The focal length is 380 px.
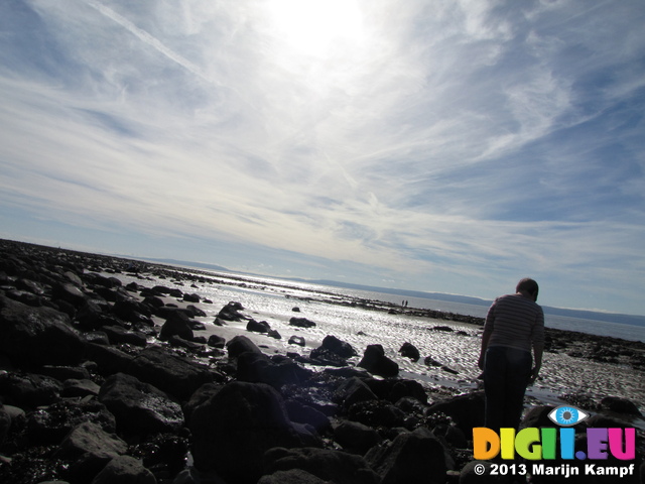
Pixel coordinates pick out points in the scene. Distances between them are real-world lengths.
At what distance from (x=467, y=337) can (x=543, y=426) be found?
103 feet

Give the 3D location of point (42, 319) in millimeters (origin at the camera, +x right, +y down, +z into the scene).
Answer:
(-6390, 1761, 8633)

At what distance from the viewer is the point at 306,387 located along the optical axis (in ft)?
35.7

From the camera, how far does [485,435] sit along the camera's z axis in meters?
6.10

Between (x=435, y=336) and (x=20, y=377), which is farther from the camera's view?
(x=435, y=336)

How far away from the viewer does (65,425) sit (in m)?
5.63

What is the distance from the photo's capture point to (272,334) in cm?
2088

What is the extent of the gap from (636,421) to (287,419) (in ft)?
38.2

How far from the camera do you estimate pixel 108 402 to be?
6.43 m

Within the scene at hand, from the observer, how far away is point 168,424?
655 centimetres

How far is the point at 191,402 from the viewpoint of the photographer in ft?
22.3

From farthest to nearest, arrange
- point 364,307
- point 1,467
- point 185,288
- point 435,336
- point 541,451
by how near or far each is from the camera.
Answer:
point 364,307 > point 185,288 > point 435,336 > point 541,451 > point 1,467

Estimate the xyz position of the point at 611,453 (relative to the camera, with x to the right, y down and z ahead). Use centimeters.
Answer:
(476, 348, 623)

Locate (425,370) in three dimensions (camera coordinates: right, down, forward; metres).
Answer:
(4.61, 5.74, 16.88)

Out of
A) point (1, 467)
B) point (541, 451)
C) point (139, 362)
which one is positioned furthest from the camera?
point (139, 362)

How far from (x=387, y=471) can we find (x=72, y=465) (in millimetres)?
4170

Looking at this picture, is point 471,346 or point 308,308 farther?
point 308,308

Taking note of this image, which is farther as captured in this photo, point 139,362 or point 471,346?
point 471,346

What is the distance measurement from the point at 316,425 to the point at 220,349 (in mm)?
8339

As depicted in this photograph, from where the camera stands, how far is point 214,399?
6.07m

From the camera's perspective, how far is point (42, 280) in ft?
67.9

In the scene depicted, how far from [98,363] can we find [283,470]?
255 inches

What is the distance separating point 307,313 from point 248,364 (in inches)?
1211
